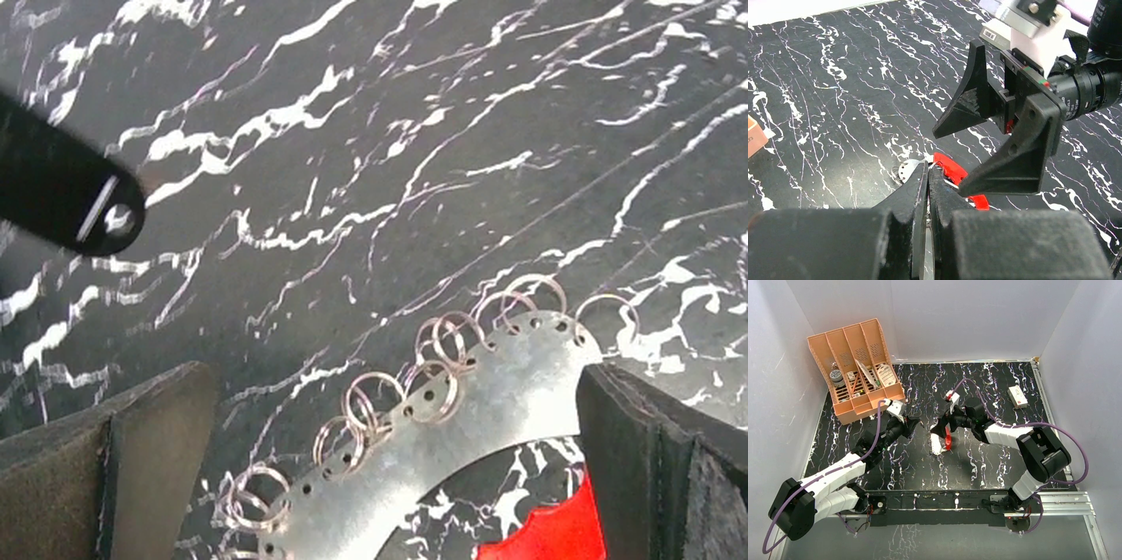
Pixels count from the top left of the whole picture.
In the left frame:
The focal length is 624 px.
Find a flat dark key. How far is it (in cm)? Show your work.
Location: (64, 187)
Edge pixels: (2, 220), (47, 123)
Apparent size = √((47 − 2)² + (220 − 123)²) = 107 px
Physical size ≈ 2.0 cm
Depth = focal length × physical size ÷ apparent size = 624 × 2.0 ÷ 107 = 11.7 cm
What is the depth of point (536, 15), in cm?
27.8
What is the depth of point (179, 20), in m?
0.349
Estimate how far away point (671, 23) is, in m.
0.257
